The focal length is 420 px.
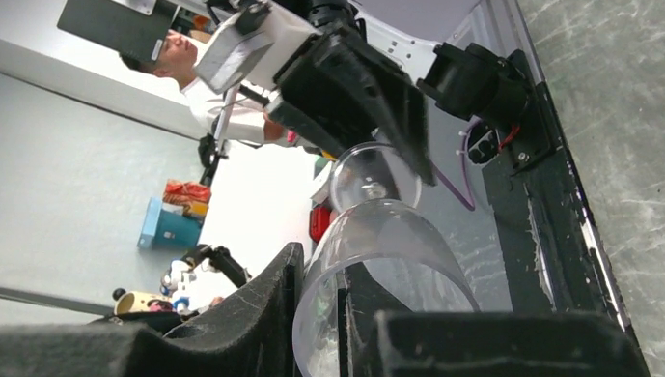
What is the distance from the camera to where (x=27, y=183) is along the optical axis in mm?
2704

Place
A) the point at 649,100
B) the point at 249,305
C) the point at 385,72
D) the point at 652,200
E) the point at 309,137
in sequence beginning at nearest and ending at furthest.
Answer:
the point at 249,305 → the point at 385,72 → the point at 309,137 → the point at 652,200 → the point at 649,100

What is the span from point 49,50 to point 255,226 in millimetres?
1865

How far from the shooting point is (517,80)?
0.571 metres

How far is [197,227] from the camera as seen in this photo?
111.84 inches

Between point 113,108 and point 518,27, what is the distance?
3237 mm

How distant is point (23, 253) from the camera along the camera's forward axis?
98.44 inches

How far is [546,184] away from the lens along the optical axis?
0.499 m

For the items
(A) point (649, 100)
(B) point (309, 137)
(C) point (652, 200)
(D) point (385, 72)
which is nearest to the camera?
(D) point (385, 72)

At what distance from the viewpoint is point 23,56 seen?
288.8 centimetres

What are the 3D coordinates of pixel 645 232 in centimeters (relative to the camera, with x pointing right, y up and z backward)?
(28.9, -4.1, -37.9)

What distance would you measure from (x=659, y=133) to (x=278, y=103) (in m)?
0.367

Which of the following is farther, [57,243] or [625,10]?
[57,243]

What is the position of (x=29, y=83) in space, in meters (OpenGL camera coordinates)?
(-2.201, 0.759, -3.046)

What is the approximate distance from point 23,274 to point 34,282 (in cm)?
8.1

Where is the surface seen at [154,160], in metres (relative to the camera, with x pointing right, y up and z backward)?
(-1.330, 0.204, -3.147)

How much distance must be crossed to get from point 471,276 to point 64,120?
329.8cm

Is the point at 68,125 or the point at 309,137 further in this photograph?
the point at 68,125

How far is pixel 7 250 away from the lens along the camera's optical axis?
8.111 feet

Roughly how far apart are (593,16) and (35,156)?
10.686 feet

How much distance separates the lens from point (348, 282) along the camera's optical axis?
9.8cm

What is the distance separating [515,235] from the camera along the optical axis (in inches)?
20.14

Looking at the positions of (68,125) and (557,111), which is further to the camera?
(68,125)
